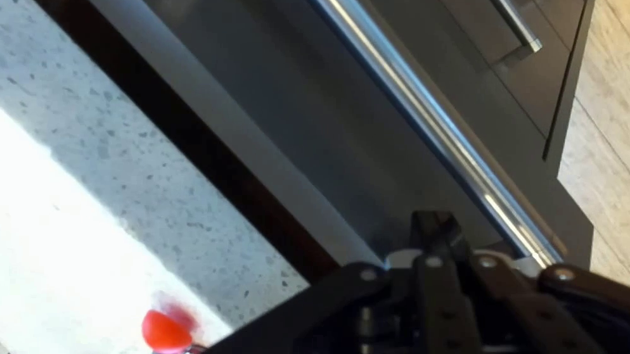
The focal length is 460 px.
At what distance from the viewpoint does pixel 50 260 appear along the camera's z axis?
0.665 feet

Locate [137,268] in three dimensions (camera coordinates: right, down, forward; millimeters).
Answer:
(-61, 32, 166)

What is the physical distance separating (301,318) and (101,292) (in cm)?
12.9

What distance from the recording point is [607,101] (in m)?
0.847

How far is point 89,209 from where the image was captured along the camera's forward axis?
0.157 m

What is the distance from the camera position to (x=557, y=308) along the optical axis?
0.095 m

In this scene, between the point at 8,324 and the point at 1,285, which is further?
the point at 8,324

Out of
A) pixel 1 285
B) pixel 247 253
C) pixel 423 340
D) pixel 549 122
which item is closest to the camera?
pixel 423 340

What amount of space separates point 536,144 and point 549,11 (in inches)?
10.61

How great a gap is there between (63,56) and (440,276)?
143 mm

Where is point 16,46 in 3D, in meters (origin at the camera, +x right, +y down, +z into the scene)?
(-0.095, -0.042, 0.157)

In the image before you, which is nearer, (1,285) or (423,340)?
(423,340)

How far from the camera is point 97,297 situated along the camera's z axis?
0.203 metres

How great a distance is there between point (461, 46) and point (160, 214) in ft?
1.020

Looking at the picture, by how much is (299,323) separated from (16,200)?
138mm

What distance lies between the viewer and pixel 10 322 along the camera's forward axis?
1.001ft

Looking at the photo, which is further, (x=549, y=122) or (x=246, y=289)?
(x=549, y=122)

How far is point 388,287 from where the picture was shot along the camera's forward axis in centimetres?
12.0

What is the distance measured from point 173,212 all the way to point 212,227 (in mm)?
15

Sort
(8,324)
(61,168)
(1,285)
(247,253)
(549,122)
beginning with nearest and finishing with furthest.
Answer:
(61,168) < (247,253) < (1,285) < (8,324) < (549,122)

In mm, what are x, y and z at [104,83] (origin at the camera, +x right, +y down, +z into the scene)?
(-73, -33, 169)

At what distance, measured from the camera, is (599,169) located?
0.911m

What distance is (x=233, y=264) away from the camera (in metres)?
0.170
